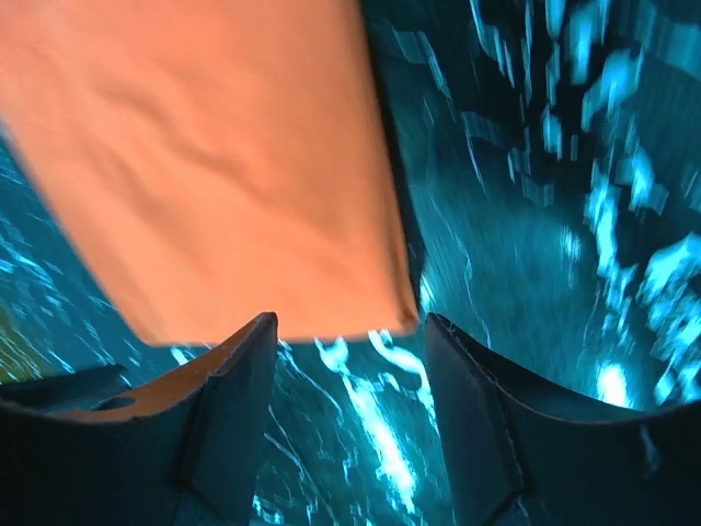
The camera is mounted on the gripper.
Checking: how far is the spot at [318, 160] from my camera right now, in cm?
Around 19.7 centimetres.
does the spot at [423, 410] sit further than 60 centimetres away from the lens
nope
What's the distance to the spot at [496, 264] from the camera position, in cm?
The camera is 19.9 centimetres from the spot at [496, 264].
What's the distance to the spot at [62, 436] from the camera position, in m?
It's about 0.044 metres away.
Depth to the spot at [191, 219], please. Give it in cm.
23.7 centimetres from the camera.
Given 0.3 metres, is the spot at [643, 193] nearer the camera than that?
yep
